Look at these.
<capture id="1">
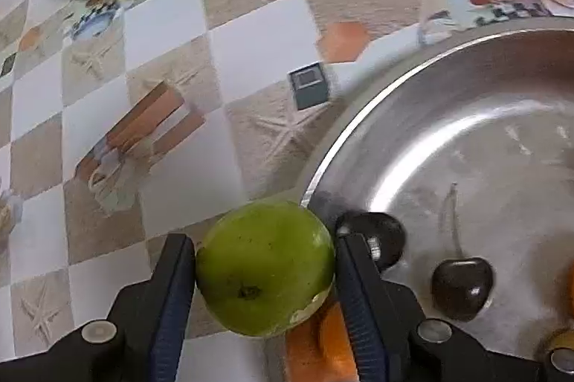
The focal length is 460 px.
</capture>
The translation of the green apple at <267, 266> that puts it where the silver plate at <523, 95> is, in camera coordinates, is 12.2 cm to the right, 5.0 cm up and 7.9 cm forward.
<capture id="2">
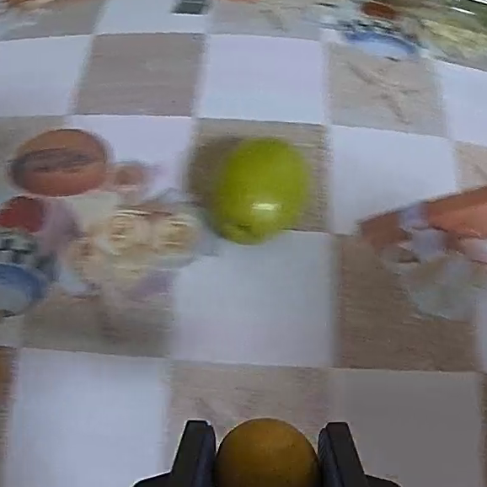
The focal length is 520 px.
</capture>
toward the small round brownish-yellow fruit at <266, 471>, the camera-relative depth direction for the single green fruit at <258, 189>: closer
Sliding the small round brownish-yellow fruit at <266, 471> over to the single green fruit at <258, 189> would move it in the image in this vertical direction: up.
